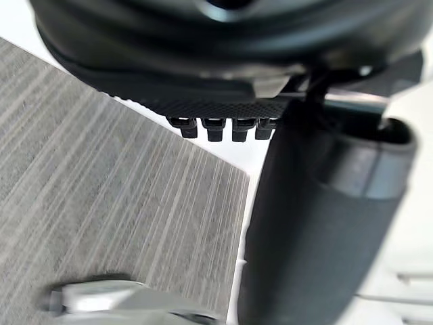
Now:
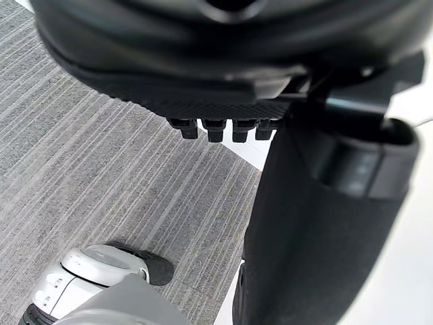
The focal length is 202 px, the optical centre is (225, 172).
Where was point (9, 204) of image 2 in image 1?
[12, 238]
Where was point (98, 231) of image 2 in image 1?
[113, 247]
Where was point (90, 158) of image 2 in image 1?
[88, 178]
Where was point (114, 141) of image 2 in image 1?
[107, 158]
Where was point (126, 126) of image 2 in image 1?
[116, 142]
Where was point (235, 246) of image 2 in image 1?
[232, 234]
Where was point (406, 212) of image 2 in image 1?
hidden
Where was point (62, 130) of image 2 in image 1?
[52, 153]
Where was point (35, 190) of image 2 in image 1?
[38, 219]
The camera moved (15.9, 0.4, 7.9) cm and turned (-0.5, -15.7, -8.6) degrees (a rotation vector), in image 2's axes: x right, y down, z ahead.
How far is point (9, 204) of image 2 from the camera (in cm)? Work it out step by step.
Match in image 1: (12, 238)
Lens distortion: small
Without the rotation = (12, 238) rotated by (0.5, 15.7, 8.6) degrees = (99, 201)
Shift in x = 99 − 9 = 90 px
Pixels from centre = 99 − 225 = -126 px
Depth = (focal length × move right − pixels from centre × move ahead) / shift = (202 × 15.9 − (-126) × 7.9) / 90 = (3211.8 − (-995.4)) / 90 = 4207.2 / 90 = 46.7 cm
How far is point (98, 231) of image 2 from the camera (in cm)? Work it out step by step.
Match in image 1: (113, 247)
Lens distortion: small
Without the rotation = (113, 247) rotated by (0.5, 15.7, 8.6) degrees = (169, 225)
Shift in x = 169 − 98 = 71 px
Pixels from centre = 169 − 225 = -56 px
Depth = (focal length × move right − pixels from centre × move ahead) / shift = (202 × 15.9 − (-56) × 7.9) / 71 = (3211.8 − (-442.4)) / 71 = 3654.2 / 71 = 51.5 cm
